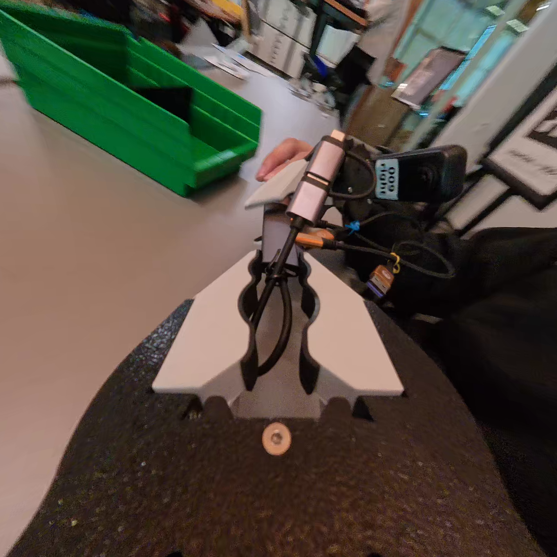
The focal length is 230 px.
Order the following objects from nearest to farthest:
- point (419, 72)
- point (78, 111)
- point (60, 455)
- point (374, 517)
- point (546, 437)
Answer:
point (374, 517) → point (60, 455) → point (546, 437) → point (78, 111) → point (419, 72)

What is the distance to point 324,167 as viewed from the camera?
4.77 inches

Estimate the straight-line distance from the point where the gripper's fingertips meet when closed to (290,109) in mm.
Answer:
1098

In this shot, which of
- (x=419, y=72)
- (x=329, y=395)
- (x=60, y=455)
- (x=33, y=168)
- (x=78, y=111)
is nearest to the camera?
(x=329, y=395)

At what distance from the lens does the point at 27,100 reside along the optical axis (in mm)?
333

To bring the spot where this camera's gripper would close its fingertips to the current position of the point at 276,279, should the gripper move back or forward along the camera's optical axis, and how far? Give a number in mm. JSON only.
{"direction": "back", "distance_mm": 33}

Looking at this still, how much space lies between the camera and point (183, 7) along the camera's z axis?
312.0 centimetres

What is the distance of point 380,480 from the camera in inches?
1.74

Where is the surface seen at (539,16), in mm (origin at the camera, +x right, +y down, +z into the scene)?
(2707, -2716, 2422)

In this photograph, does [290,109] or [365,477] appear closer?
[365,477]

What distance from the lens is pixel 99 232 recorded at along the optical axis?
25.0 cm

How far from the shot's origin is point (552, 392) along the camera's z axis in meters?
0.21

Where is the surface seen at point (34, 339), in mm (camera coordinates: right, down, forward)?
(-179, 45, 171)

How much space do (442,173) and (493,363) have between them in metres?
0.22

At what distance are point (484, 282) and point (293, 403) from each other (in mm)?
318

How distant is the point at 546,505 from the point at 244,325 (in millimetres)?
289

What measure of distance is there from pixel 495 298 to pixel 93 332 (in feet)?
1.48

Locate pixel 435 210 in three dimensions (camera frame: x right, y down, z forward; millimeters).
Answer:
(456, -198, 679)

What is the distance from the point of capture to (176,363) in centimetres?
7.0

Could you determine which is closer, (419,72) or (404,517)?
(404,517)

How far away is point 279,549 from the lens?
0.04m

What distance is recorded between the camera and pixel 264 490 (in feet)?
0.14

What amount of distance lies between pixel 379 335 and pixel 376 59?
3207mm

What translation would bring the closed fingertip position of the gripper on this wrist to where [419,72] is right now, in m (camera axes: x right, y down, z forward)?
(0.872, -1.260, 1.296)

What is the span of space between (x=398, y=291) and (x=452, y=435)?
14.43 inches

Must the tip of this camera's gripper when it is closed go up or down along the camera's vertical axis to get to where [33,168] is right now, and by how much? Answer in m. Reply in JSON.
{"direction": "up", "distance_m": 0.113}

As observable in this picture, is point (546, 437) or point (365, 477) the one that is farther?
point (546, 437)
